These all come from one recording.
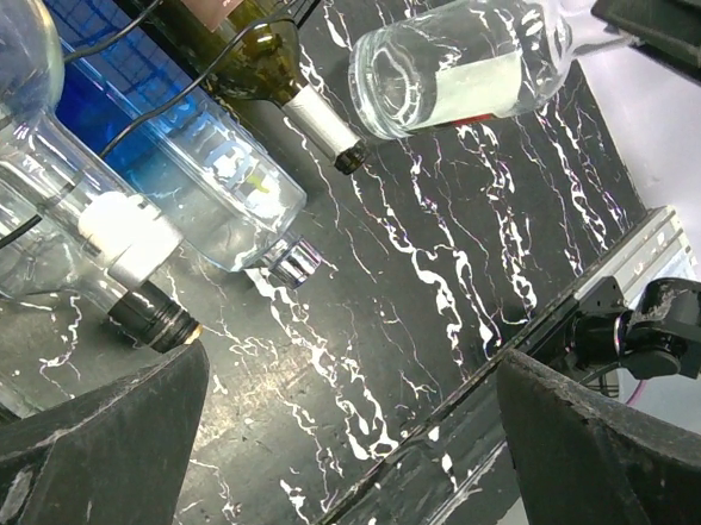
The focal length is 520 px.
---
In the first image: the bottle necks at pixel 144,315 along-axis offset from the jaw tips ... 9 cm
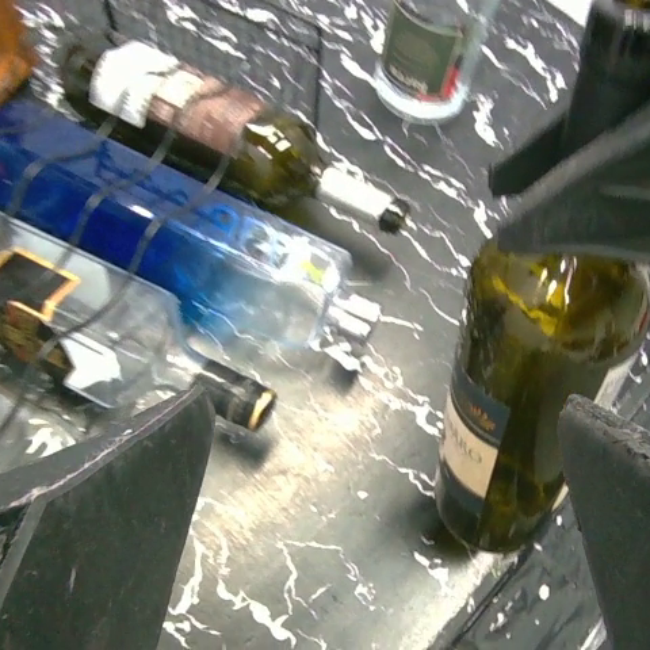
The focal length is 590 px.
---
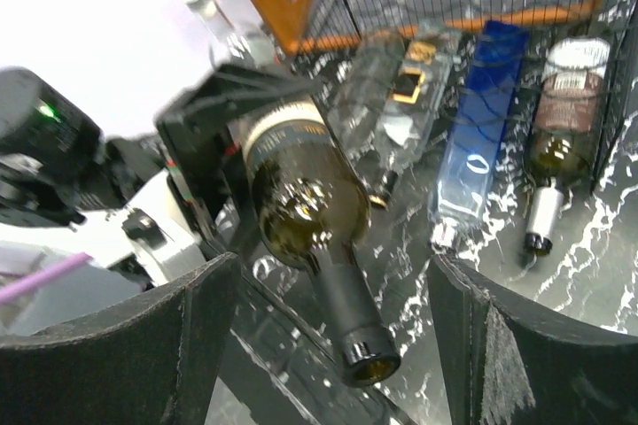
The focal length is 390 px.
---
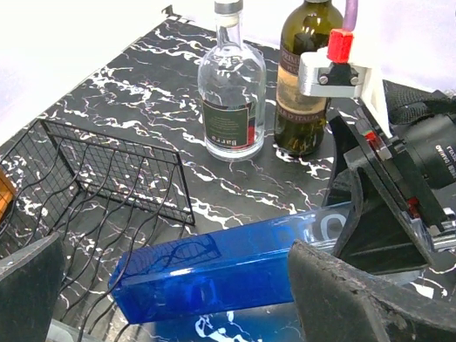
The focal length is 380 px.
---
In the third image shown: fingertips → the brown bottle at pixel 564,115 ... 37 cm
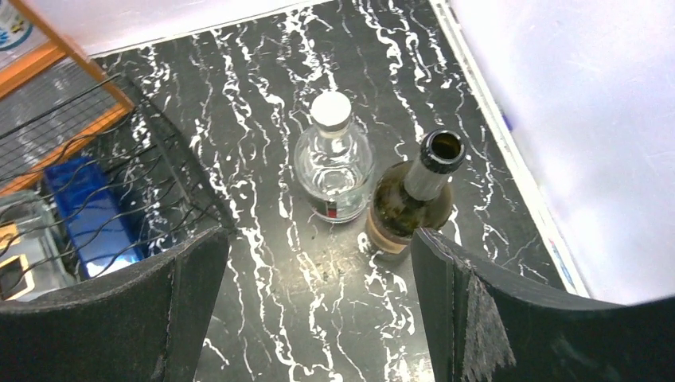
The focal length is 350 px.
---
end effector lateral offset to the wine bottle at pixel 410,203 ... Right by 7 cm
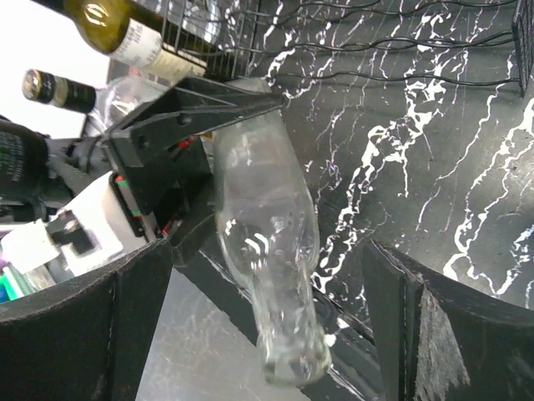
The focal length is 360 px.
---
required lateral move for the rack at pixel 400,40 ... Right
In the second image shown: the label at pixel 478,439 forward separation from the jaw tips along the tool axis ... 5 cm
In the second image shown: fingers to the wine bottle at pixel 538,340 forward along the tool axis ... 5 cm
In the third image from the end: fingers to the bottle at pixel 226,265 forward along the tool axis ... 9 cm
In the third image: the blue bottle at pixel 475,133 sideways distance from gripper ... Right by 15 cm
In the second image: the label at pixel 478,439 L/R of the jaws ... Right
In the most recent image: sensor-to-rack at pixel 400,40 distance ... 42 cm
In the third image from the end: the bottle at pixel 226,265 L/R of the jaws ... Right
